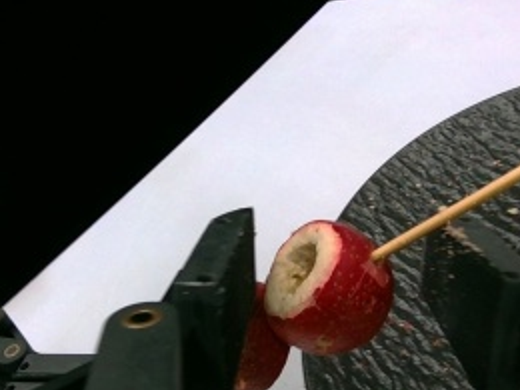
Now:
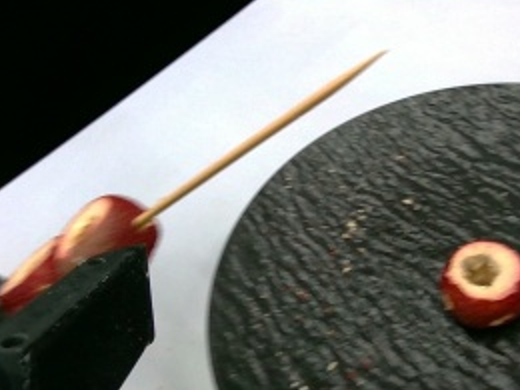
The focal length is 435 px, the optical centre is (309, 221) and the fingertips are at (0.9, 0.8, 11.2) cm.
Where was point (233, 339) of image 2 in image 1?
[334, 381]
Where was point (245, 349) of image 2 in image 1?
out of view
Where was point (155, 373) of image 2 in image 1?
out of view
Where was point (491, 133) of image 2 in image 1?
out of view
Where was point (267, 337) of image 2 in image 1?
[372, 377]
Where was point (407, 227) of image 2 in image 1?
[517, 240]
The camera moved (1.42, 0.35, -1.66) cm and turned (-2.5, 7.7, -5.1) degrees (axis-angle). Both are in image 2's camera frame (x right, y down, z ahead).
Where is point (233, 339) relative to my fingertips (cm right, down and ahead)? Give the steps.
Match in image 1: (334, 381)
Lens distortion: small
With the camera's turn undone = (334, 381) rotated by (2.5, -7.7, 5.1) degrees = (262, 359)
Disparity in x = 262 - 233 = 29 px
Pixels from centre = 262 - 309 = -47 px
Depth = (focal length · move right - pixels from centre · move ahead) / disparity = (435 · 1.42 - (-47) · (-1.66)) / 29 = (617.7 - 78.02) / 29 = 539.68 / 29 = 18.6 cm
Right of the camera = (x - centre x) · depth / focal length = (233 - 309) · 18.6 / 435 = -3.2 cm
Down from the camera = (y - centre y) · depth / focal length = (339 - 221) · 18.6 / 435 = 5.0 cm
Offset = (right, down, depth) - fingertips = (-3.2, 5.0, 18.6) - (0.9, 0.8, 11.2) = (-4.1, 4.2, 7.4) cm
Would closing now pinch that exact spot? no
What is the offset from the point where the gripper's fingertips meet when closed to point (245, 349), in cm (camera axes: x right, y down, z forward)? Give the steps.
Match in image 1: out of view, so can't triangulate
Depth by eye ≈ 18.1 cm
Right of the camera = (x - centre x) · depth / focal length = (245 - 309) · 18.1 / 435 = -2.7 cm
Down from the camera = (y - centre y) · depth / focal length = (349 - 221) · 18.1 / 435 = 5.3 cm
Offset = (right, down, depth) - fingertips = (-2.7, 5.3, 18.1) - (0.9, 0.8, 11.2) = (-3.6, 4.5, 6.9) cm
Would closing now pinch that exact spot? no
